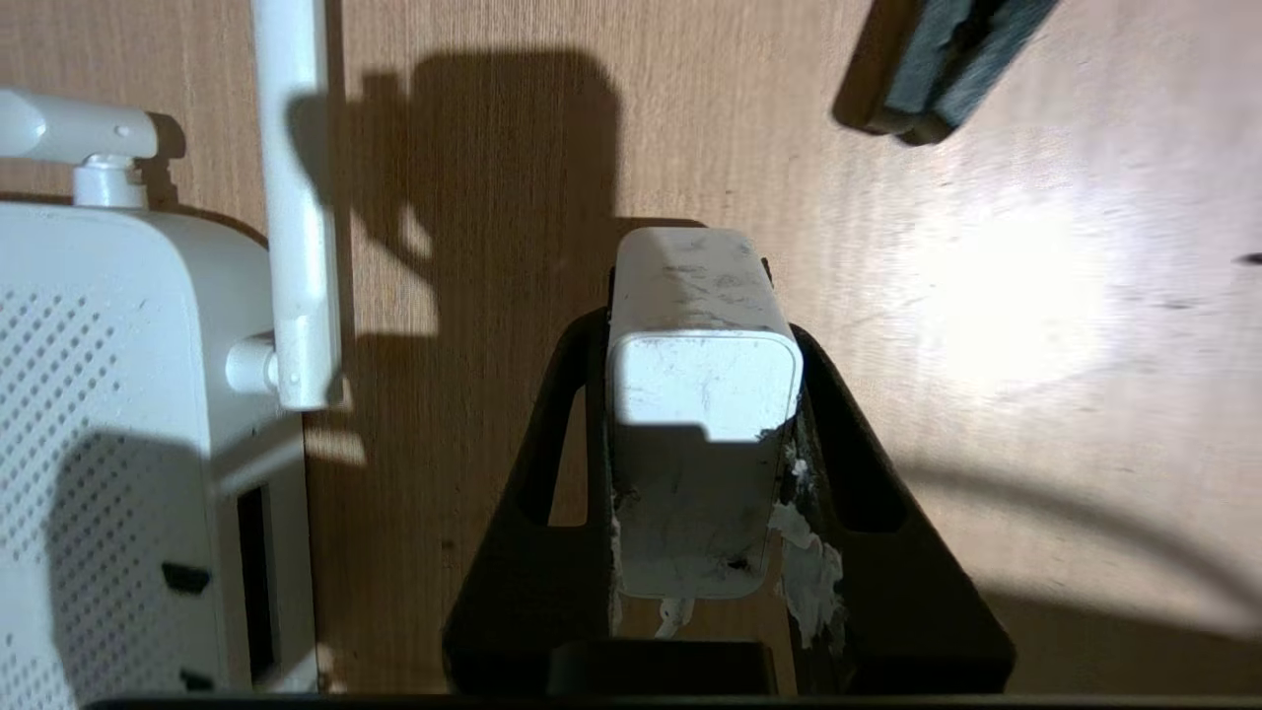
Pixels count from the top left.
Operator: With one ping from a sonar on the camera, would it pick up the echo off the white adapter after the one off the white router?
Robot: no
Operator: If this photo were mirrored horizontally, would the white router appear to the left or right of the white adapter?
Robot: right
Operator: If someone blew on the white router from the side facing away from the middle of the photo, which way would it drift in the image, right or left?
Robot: right
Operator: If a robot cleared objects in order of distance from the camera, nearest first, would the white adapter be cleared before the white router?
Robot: yes
